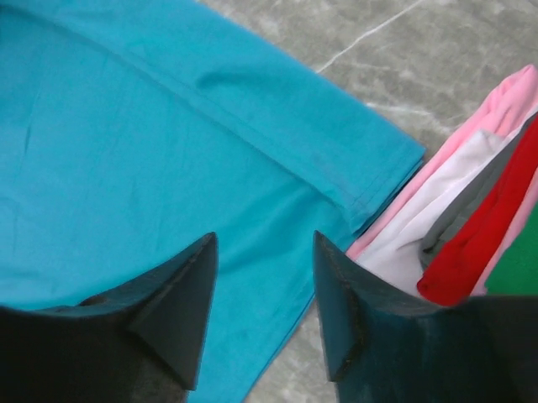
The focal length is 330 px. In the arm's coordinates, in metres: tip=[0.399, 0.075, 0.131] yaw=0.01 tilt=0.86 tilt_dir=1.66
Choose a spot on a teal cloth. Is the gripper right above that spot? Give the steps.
Teal cloth: pixel (160, 128)
Going straight down, the gripper lands at: (283, 219)
Gap right in the picture ≈ -0.103 m
Gap up in the picture ≈ 0.075 m
Picture right, in the arm's axes = (cos(yaw), sin(yaw)) = (cos(0.01), sin(0.01)) = (1.000, 0.010)
Picture up, in the arm's axes = (-sin(yaw), cos(yaw)) = (-0.010, 1.000)
Move = gap right * picture right + gap up * picture up = -0.103 * (1.000, 0.010) + 0.075 * (-0.010, 1.000) = (-0.104, 0.074) m
New position = tip + move = (0.399, 0.075) + (-0.104, 0.074) = (0.295, 0.149) m
Length of the move = sqrt((-0.104)^2 + 0.074^2) = 0.128 m
Lined up (within 0.02 m)? 0.128 >= 0.02, so no
